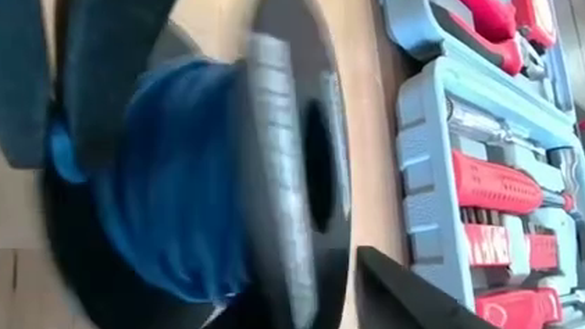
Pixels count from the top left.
fingertips to the spool near [282, 229] = 4.1cm
